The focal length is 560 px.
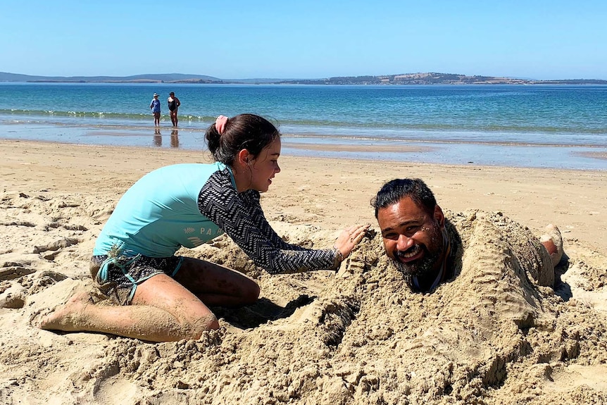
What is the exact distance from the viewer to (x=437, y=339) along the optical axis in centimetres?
275

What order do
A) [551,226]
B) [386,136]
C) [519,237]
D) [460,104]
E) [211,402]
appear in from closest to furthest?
[211,402] < [519,237] < [551,226] < [386,136] < [460,104]

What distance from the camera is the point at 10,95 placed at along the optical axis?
61.6 meters

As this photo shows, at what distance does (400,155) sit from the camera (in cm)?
1277

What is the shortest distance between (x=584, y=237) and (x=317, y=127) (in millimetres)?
16252

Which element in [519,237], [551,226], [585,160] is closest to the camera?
[519,237]

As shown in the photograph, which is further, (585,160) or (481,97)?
(481,97)

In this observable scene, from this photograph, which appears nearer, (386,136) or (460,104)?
(386,136)

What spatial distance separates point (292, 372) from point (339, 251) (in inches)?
39.6

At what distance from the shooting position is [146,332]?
10.3ft

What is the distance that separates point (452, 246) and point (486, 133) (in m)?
16.5

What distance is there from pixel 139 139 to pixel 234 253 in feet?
41.8

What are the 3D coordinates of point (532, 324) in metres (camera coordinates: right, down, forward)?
(1.18, 0.63, 2.92)

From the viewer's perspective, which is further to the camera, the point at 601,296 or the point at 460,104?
the point at 460,104

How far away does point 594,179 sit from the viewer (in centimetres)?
915

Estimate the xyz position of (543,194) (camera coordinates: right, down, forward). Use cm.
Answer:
(326, -11, 767)

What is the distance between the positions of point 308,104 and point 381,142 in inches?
1194

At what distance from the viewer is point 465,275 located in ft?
10.3

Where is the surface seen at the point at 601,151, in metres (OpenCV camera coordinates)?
(7.27, -1.25, 13.77)

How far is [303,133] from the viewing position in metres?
18.9

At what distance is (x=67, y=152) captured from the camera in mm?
12312

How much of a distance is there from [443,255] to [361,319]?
24.3 inches

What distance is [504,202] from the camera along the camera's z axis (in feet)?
23.6
